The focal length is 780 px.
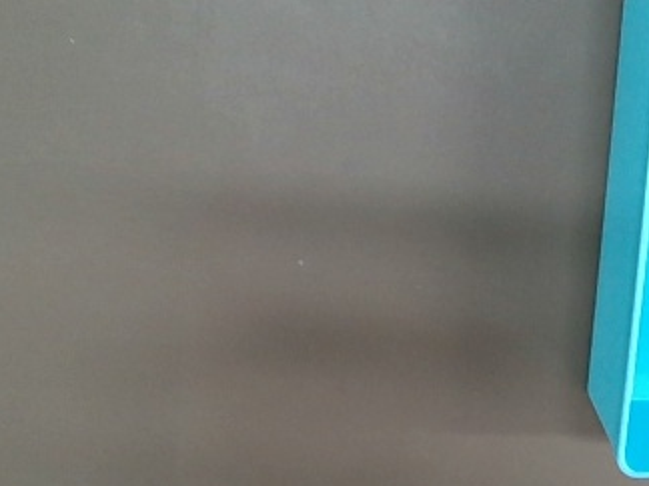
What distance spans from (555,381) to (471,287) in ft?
0.32

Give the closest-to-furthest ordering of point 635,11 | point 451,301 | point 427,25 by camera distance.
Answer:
point 635,11, point 427,25, point 451,301

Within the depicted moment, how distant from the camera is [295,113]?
54.1 centimetres

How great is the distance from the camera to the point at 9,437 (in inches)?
23.54

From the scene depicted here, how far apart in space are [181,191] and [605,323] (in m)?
0.31

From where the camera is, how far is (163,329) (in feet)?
1.89

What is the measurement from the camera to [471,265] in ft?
1.82

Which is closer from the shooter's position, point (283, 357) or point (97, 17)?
point (97, 17)

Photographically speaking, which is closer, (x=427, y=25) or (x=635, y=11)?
(x=635, y=11)

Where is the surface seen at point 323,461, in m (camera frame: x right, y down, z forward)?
(0.000, 0.167, 0.590)

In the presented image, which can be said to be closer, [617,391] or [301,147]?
[617,391]

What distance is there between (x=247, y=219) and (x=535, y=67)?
227 mm

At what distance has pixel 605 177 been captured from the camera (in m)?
0.54

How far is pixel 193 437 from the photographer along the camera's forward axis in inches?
23.28

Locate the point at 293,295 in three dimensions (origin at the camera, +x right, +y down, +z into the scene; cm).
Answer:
(-2.2, 3.8, 56.6)

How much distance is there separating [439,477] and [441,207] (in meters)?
0.21

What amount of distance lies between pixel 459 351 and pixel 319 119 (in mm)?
197

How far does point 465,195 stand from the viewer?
546mm

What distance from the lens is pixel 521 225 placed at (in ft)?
1.80

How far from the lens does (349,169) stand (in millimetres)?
547

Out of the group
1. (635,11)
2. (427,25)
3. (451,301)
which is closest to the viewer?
(635,11)

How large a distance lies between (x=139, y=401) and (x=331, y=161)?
0.23m

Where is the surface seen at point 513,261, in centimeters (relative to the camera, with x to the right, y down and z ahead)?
(13.7, 1.3, 55.3)
